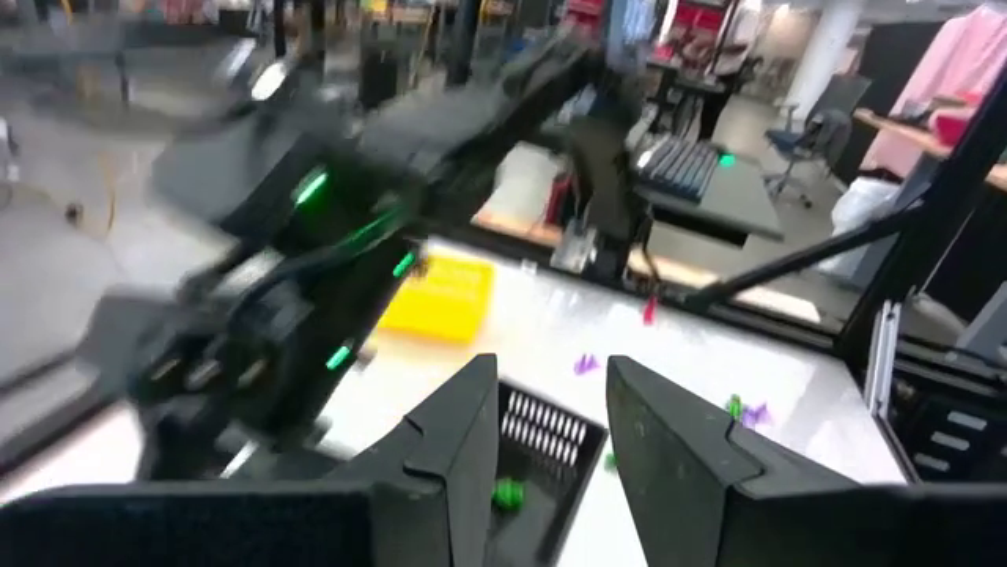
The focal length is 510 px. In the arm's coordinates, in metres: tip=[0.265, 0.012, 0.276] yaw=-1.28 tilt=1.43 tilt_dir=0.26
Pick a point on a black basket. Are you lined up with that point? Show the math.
Black basket: pixel (551, 440)
Going straight down, the gripper lands: below the image
Error right in the image ≈ 0.084 m
Error up in the image ≈ 0.250 m
Image right, in the arm's axes = (cos(yaw), sin(yaw)) = (cos(-1.28), sin(-1.28)) = (0.287, -0.958)
Image up, in the arm's axes = (-sin(yaw), cos(yaw)) = (0.958, 0.287)
Move = error right * image right + error up * image up = 0.084 * (0.287, -0.958) + 0.250 * (0.958, 0.287) = (0.264, -0.009) m
Goal = tip + move = (0.265, 0.012) + (0.264, -0.009) = (0.529, 0.003) m
Distance to move = sqrt(0.264^2 + (-0.009)^2) = 0.264 m
Lined up (within 0.02 m)? 0.264 >= 0.02, so no
